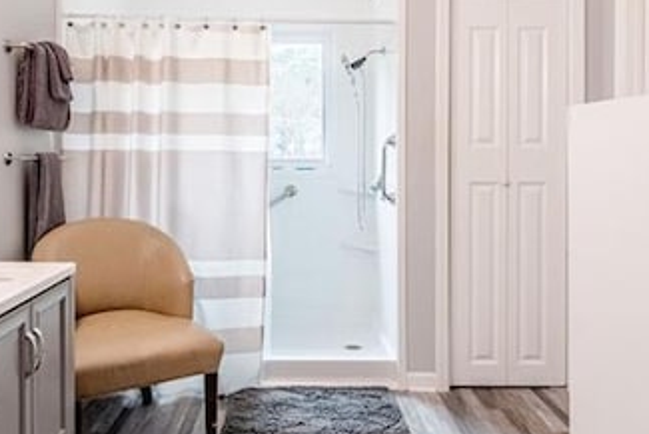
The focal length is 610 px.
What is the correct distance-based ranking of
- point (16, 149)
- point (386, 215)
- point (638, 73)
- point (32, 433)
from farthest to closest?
point (386, 215), point (638, 73), point (16, 149), point (32, 433)

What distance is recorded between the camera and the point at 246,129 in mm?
2822

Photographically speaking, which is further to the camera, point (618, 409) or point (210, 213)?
point (210, 213)

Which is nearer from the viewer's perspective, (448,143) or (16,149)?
(16,149)

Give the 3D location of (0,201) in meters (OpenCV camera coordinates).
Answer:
(-1.22, -0.06, 2.24)

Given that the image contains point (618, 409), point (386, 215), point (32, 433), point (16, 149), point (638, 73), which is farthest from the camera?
point (386, 215)

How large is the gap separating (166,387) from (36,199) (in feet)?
3.59

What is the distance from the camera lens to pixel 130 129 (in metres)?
2.75

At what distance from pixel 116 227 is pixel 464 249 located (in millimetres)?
1617

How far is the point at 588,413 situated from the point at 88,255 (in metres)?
2.01

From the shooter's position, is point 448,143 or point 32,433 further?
point 448,143

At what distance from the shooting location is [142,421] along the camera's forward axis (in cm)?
267

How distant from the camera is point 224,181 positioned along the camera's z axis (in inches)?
112

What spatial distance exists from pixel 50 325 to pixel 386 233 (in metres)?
2.12

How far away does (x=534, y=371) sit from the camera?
3085 millimetres

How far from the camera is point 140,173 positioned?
9.14ft

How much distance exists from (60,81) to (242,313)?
1316 millimetres

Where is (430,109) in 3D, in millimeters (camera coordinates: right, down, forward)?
(502, -524, 2935)

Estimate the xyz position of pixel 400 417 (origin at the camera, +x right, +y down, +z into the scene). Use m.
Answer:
(0.32, 0.85, 2.74)

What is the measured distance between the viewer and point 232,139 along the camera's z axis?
2821 mm

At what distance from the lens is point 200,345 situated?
2.29 meters

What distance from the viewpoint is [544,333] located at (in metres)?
3.07

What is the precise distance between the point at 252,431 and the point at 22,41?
72.0 inches
